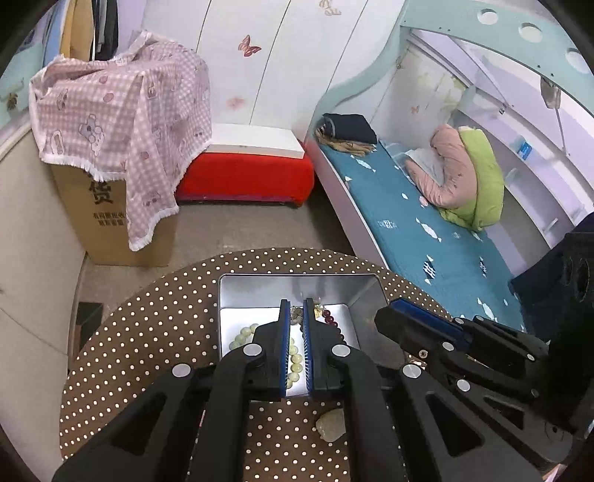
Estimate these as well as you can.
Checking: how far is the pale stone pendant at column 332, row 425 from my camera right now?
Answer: About 16.4 centimetres.
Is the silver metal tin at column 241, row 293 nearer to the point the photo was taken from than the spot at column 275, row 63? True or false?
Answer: True.
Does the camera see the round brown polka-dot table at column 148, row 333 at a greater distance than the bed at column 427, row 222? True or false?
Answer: False.
